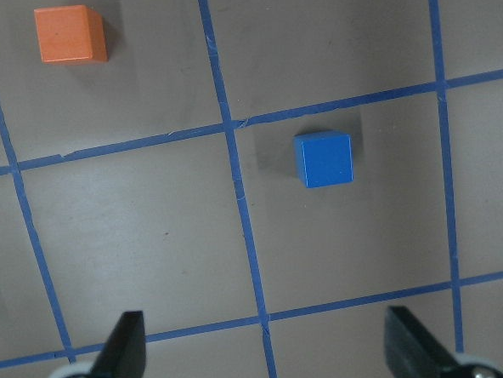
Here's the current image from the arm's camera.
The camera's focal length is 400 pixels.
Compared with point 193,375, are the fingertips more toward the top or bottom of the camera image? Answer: top
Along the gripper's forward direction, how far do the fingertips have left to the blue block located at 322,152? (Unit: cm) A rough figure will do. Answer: 24 cm
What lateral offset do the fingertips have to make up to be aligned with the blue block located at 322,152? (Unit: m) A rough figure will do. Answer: 0.08 m to the right
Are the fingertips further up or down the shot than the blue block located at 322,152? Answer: down
